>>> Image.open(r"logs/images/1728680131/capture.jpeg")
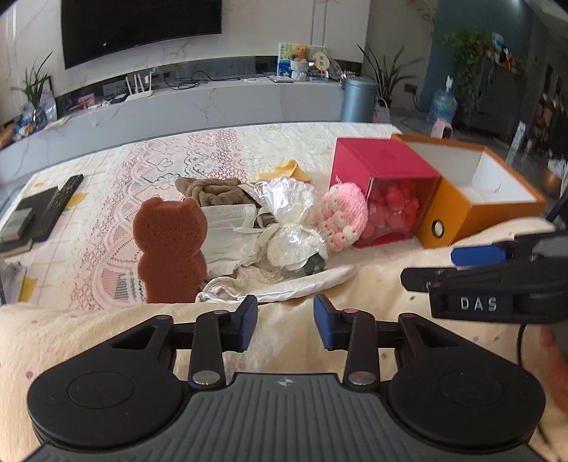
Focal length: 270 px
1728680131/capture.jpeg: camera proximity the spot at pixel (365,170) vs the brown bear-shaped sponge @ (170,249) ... brown bear-shaped sponge @ (170,249)
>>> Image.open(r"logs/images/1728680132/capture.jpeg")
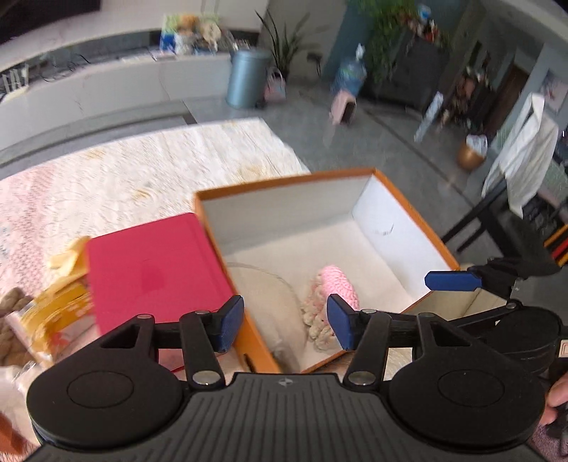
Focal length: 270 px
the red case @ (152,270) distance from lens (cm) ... 19.0
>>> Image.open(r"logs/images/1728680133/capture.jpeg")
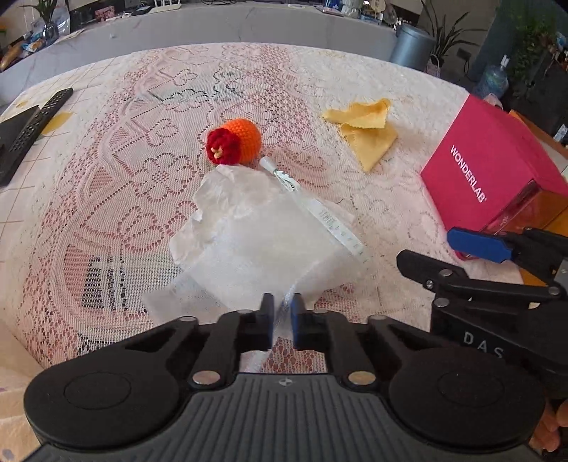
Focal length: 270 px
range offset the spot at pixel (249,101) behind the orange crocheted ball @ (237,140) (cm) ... 9.6
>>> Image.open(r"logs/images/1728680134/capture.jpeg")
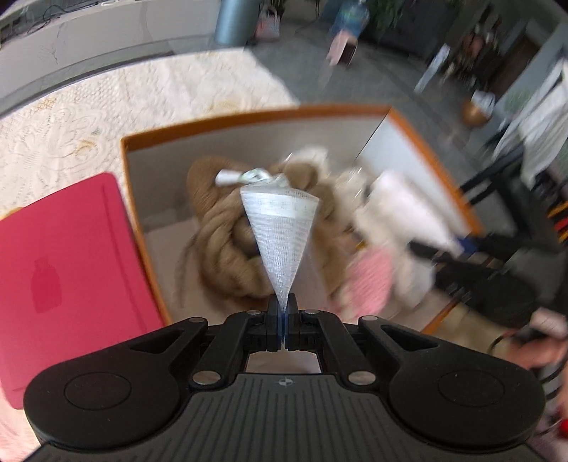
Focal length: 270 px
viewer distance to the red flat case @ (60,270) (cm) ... 9.6
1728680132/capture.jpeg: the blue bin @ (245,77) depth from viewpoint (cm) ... 142.2
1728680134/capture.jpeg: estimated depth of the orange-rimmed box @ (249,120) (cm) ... 19.6
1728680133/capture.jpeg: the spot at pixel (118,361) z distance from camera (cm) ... 5.7
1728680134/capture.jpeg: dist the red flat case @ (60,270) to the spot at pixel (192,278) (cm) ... 13.3
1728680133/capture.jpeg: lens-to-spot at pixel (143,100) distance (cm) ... 28.4
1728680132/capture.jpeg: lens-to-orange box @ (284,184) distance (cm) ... 32.4
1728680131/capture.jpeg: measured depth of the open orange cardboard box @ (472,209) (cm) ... 27.6
